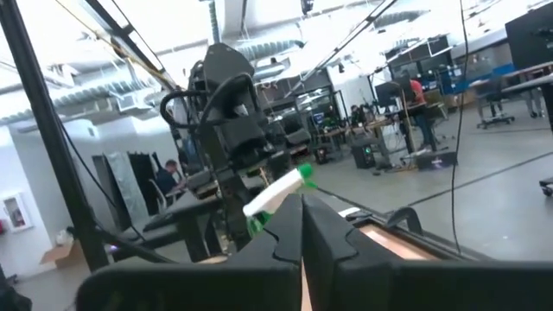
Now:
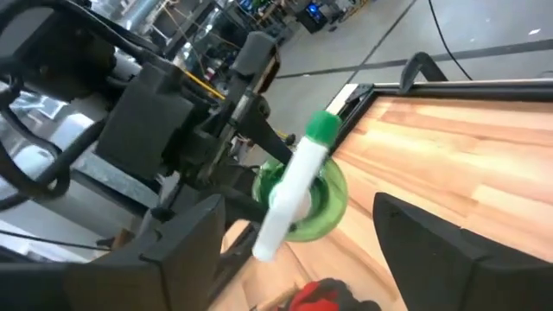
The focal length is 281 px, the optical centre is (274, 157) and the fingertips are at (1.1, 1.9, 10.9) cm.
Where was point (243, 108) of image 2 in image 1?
[278, 155]
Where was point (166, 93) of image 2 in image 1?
[258, 125]
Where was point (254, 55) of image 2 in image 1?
[297, 137]
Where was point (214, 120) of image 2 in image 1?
[263, 152]
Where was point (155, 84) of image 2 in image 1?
[256, 120]
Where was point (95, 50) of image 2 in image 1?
[241, 96]
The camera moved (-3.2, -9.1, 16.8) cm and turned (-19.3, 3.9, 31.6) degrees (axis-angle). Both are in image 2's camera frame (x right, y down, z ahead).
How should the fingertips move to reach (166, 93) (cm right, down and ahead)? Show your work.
Same point in image 1: (258, 125)
Lens distortion: small
Without the rotation = (258, 125) rotated by (19.3, -3.9, -31.6) degrees = (194, 46)
Parallax in y = 46 - 93 = -47 px
Pixels from centre = 46 - 157 = -111 px
Depth = (focal length * move down - pixels from centre * move ahead) / parallax = (281 * (-9.1) - (-111) * 16.8) / (-47) = (-2557.1 - (-1864.8)) / (-47) = -692.3 / (-47) = 14.7 cm
Right of the camera = (x - centre x) * depth / focal length = (166 - 274) * 14.7 / 281 = -5.6 cm
Down from the camera = (y - centre y) * depth / focal length = (93 - 157) * 14.7 / 281 = -3.3 cm
Offset = (right, down, depth) - fingertips = (-5.6, -3.3, 14.7) - (1.1, 1.9, 10.9) = (-6.7, -5.2, 3.8) cm
Between the fingers? no
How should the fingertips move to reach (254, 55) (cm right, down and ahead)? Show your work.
Same point in image 1: (297, 137)
Lens distortion: small, but there's too little parallax to triangulate reliably
Depth ~ 19.2 cm
Right of the camera = (x - centre x) * depth / focal length = (254 - 274) * 19.2 / 281 = -1.4 cm
Down from the camera = (y - centre y) * depth / focal length = (55 - 157) * 19.2 / 281 = -7.0 cm
Offset = (right, down, depth) - fingertips = (-1.4, -7.0, 19.2) - (1.1, 1.9, 10.9) = (-2.5, -8.9, 8.3) cm
Between the fingers? no
